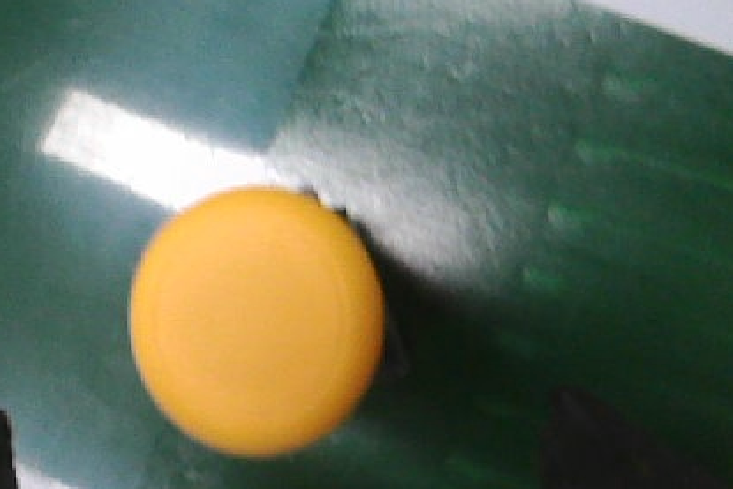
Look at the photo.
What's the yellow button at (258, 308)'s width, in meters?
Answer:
The yellow button at (258, 308): about 0.039 meters.
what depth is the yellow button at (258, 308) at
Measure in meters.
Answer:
The camera is 0.127 meters from the yellow button at (258, 308).
